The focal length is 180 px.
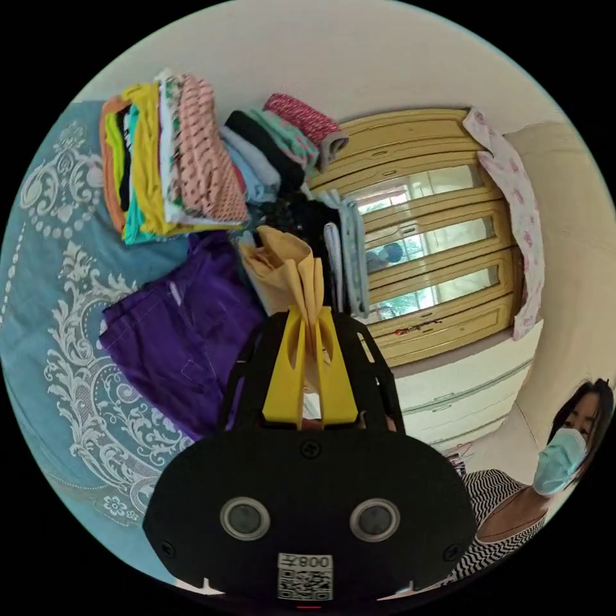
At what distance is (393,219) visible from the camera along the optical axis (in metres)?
0.995

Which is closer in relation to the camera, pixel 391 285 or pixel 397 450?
pixel 397 450

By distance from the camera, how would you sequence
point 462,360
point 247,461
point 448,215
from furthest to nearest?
point 462,360 > point 448,215 > point 247,461

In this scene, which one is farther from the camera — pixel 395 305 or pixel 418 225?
pixel 395 305

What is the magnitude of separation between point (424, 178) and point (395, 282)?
735 mm

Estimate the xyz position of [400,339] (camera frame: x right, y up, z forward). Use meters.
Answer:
(0.692, -0.197, 1.306)

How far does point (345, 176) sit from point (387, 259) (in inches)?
23.53

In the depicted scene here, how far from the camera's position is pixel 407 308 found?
1.212 metres

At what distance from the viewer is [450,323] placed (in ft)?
3.832

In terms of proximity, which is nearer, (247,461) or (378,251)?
(247,461)

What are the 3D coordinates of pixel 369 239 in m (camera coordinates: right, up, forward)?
(0.381, 0.486, 1.085)

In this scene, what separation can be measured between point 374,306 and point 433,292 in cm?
45.9

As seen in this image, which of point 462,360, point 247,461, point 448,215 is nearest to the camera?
point 247,461

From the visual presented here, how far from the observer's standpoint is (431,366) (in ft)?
4.272

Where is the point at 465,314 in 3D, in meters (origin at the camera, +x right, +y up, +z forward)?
(1.214, -0.007, 1.114)

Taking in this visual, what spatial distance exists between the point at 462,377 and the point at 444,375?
242 mm

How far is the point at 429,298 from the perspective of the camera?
114.9 centimetres

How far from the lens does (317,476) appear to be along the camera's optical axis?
4.0 cm

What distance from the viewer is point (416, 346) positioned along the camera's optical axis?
1.304m

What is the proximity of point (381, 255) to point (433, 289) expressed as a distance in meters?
0.464

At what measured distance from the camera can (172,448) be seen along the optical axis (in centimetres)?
11.3

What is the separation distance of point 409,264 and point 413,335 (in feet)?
1.793

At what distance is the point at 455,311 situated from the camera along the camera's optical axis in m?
1.127
